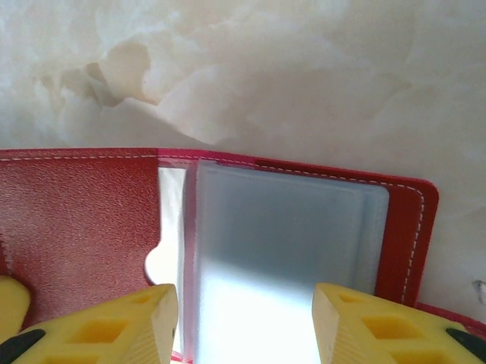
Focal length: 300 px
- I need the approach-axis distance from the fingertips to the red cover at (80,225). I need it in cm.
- About 3.0 centimeters.
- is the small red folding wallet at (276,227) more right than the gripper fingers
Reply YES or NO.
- YES.
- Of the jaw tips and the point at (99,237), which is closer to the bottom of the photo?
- The jaw tips.
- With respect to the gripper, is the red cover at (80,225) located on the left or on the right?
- Left.
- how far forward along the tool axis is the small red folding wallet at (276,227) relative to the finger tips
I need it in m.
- About 0.016 meters.
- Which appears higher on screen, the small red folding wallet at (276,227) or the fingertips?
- The small red folding wallet at (276,227).
